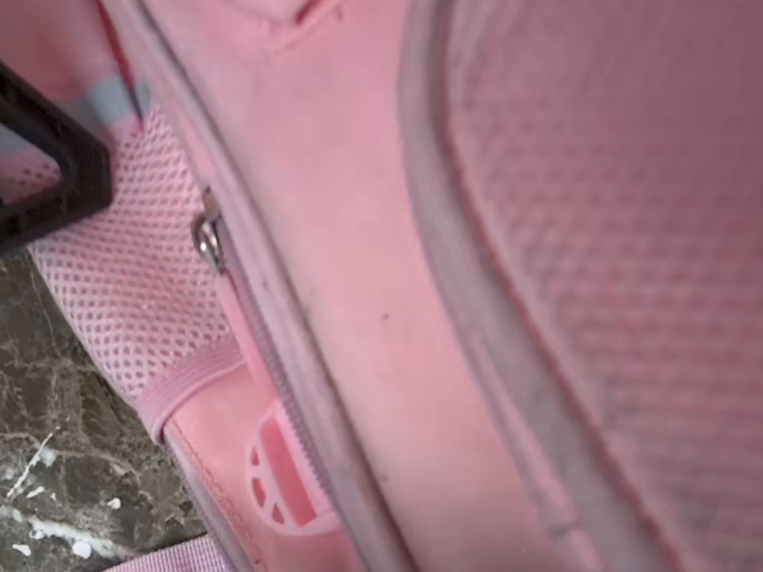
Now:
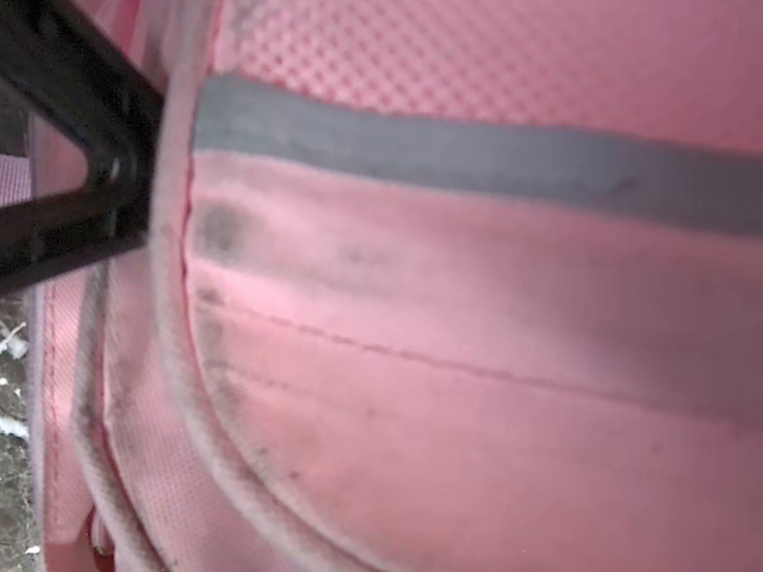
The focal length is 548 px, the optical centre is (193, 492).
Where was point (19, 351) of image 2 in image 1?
[50, 459]
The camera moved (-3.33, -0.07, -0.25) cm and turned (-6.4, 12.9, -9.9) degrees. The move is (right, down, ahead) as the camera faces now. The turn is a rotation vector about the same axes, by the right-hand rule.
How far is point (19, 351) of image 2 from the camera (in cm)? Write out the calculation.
Match in image 1: (50, 459)
Lens distortion: small, but non-square pixels can throw off triangulation
Depth by eye ≈ 18.8 cm
